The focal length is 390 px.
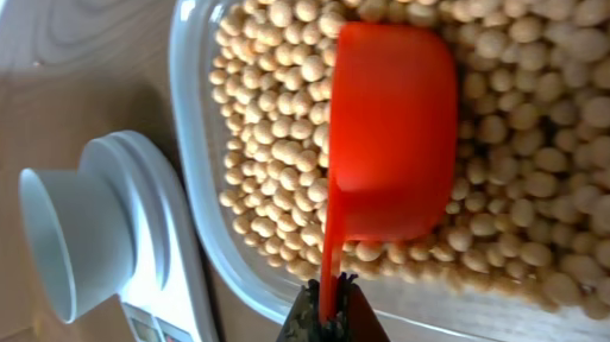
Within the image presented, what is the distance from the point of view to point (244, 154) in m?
0.14

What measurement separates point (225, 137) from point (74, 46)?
36.4 cm

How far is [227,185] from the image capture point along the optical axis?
0.14 metres

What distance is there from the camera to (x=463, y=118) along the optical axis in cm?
9.8

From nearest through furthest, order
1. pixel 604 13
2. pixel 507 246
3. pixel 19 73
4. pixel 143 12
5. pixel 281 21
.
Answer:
pixel 604 13 → pixel 507 246 → pixel 281 21 → pixel 143 12 → pixel 19 73

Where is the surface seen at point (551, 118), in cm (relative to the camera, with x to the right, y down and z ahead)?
(5.7, -1.2, 8.7)

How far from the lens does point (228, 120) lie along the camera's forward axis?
0.466ft

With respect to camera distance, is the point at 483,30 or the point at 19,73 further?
the point at 19,73

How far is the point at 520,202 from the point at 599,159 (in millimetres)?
20

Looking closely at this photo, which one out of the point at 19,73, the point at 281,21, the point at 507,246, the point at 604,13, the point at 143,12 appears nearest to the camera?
the point at 604,13

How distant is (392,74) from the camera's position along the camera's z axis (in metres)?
0.09

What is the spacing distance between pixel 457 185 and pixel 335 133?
0.120 ft

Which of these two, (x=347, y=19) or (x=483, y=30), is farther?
(x=347, y=19)

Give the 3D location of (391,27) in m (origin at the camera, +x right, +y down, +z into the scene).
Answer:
(0.022, -0.036, 0.097)

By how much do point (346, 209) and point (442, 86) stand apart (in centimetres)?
3.7

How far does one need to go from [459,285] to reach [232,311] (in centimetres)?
22.3

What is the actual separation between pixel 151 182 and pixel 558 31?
0.865 feet

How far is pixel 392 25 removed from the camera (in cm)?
9.9

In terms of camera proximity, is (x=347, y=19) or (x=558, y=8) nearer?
(x=558, y=8)

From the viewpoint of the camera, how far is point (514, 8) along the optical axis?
0.08 meters

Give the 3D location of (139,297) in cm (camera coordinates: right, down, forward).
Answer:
(-14.0, 10.8, 32.9)

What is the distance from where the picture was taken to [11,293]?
909 mm

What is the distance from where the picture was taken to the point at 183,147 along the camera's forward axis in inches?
5.60
